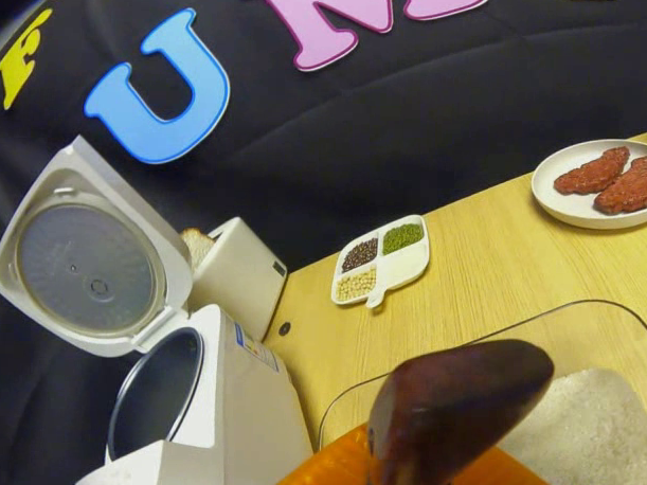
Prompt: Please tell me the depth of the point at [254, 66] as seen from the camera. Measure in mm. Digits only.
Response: 526

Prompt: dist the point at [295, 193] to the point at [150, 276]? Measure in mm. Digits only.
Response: 386

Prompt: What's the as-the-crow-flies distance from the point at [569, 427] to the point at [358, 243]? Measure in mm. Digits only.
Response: 449

